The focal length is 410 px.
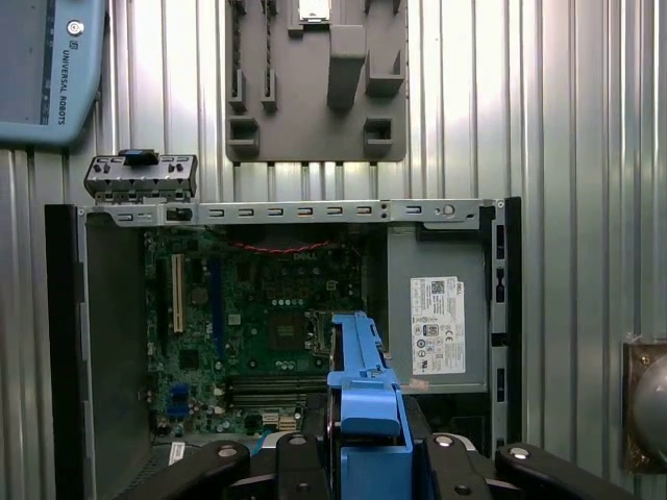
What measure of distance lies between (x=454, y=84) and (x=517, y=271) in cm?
26.7

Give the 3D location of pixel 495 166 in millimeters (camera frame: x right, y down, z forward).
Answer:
(190, -105, 481)

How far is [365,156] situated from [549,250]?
0.24m

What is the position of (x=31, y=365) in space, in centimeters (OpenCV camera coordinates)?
(-35.3, 12.8, 47.6)

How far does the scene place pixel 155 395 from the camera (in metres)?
0.46

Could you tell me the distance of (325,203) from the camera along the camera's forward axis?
30.7 cm

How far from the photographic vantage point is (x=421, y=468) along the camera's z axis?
0.11 m

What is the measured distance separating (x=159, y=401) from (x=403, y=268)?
0.33 m

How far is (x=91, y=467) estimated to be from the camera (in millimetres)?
315

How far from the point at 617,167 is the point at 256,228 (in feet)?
1.44

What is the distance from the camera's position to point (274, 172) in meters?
0.47

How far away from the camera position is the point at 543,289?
485mm

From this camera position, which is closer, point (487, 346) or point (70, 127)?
point (487, 346)

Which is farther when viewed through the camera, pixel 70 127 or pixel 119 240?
pixel 70 127

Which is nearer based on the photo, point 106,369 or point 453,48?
point 106,369

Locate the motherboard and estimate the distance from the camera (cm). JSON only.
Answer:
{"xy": [261, 323], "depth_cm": 46.4}

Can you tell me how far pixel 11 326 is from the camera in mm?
475

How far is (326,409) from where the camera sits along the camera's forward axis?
134mm
